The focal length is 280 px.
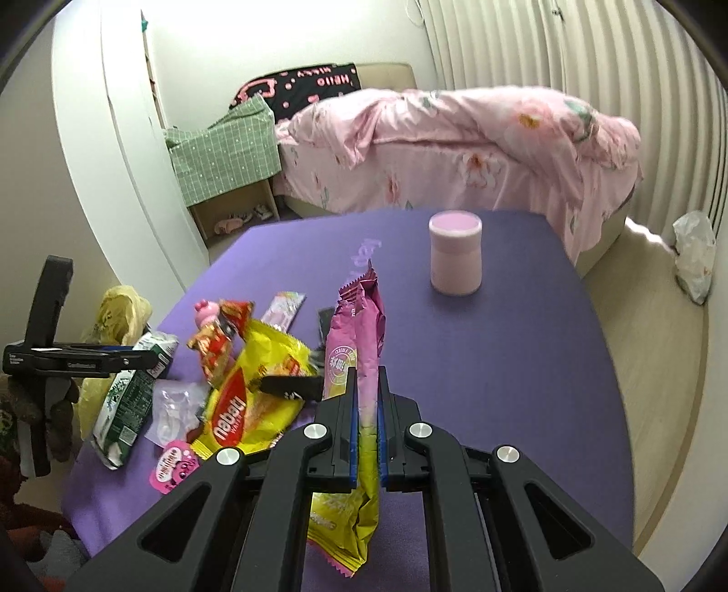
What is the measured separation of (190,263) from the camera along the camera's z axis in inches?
42.48

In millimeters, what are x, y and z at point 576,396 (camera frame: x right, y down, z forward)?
(158, 67, 159)

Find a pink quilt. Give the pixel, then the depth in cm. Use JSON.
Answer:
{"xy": [477, 150], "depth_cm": 44.9}

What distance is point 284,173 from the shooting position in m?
1.616

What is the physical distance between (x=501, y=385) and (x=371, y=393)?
0.134 m

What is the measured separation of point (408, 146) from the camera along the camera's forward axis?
58.8 cm

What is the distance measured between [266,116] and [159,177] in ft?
2.895

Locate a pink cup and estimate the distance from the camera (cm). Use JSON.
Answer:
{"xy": [455, 253], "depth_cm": 23.9}

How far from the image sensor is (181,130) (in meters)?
1.448

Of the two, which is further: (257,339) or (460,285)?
(460,285)

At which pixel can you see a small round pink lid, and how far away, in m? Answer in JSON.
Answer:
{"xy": [173, 465], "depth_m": 0.152}

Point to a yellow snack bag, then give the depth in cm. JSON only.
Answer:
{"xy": [255, 387], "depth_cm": 19.9}

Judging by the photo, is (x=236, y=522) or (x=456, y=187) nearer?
(x=236, y=522)

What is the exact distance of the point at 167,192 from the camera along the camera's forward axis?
1009mm

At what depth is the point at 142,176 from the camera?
25.53 inches

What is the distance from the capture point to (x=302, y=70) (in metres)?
1.571

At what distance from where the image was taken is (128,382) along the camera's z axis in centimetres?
20.3

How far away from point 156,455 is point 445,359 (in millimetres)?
277

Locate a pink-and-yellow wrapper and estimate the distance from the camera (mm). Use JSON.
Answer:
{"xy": [359, 364], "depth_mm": 107}

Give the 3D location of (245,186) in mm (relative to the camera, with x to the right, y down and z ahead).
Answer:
(-910, -902, 1865)

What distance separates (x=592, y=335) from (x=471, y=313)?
120 millimetres
